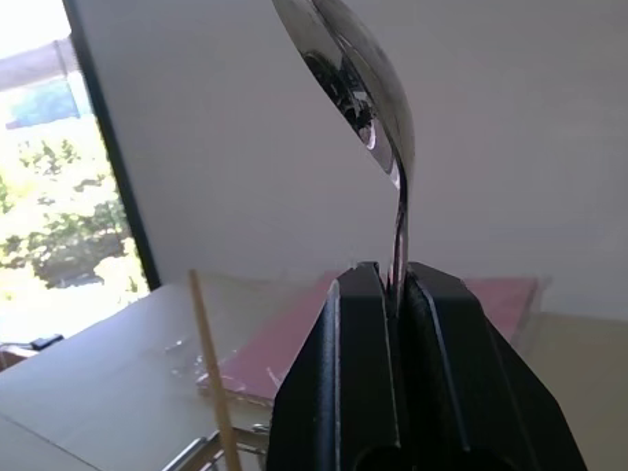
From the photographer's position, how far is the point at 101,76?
980mm

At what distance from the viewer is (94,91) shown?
0.994m

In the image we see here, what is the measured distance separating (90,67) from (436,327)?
3.465 feet

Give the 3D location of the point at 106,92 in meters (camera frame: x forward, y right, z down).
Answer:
(0.988, -0.381, -0.263)

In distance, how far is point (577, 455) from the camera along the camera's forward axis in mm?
60

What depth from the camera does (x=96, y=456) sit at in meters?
0.503

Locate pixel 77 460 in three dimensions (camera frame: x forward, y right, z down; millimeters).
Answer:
(503, -225, 215)

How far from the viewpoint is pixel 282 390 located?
6.6 cm

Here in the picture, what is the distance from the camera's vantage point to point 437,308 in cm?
7.3

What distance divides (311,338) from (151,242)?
1.046m

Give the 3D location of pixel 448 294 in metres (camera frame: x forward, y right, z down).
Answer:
(0.076, 0.019, 0.008)

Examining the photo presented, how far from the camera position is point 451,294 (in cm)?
7.6

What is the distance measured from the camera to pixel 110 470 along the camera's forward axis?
1.568ft

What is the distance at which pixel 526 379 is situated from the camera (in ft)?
0.214
